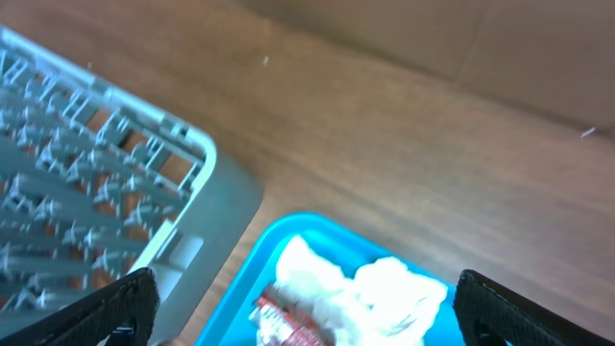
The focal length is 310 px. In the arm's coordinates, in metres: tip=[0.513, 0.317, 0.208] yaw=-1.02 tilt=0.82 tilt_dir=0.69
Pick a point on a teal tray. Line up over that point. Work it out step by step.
Teal tray: pixel (347, 249)
Going straight down, the gripper lands at: (337, 292)
Offset right in the picture ≈ 0.010 m
Offset up in the picture ≈ 0.039 m
Picture right, in the arm's axes = (cos(yaw), sin(yaw)) = (cos(-1.02), sin(-1.02)) = (0.523, -0.852)
Picture up, in the arm's axes = (-sin(yaw), cos(yaw)) = (0.852, 0.523)
Move = offset right × picture right + offset up × picture up = 0.010 × (0.523, -0.852) + 0.039 × (0.852, 0.523) = (0.038, 0.012) m
Target = tip + move = (0.513, 0.317) + (0.038, 0.012) = (0.551, 0.329) m
Length of the move = √(0.038² + 0.012²) = 0.040 m
Already lined up (within 0.02 m)? 0.040 ≥ 0.02, so no
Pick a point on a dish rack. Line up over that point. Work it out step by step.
Dish rack: pixel (127, 197)
Going straight down, the gripper lands at: (337, 292)
Offset right in the picture ≈ -0.241 m
Offset up in the picture ≈ 0.101 m
Picture right, in the arm's axes = (cos(yaw), sin(yaw)) = (cos(-1.02), sin(-1.02)) = (0.523, -0.852)
Picture up, in the arm's axes = (-sin(yaw), cos(yaw)) = (0.852, 0.523)
Move = offset right × picture right + offset up × picture up = -0.241 × (0.523, -0.852) + 0.101 × (0.852, 0.523) = (-0.040, 0.258) m
Target = tip + move = (0.513, 0.317) + (-0.040, 0.258) = (0.473, 0.575) m
Length of the move = √((-0.040)² + 0.258²) = 0.261 m
Already lined up (within 0.02 m)? 0.261 ≥ 0.02, so no
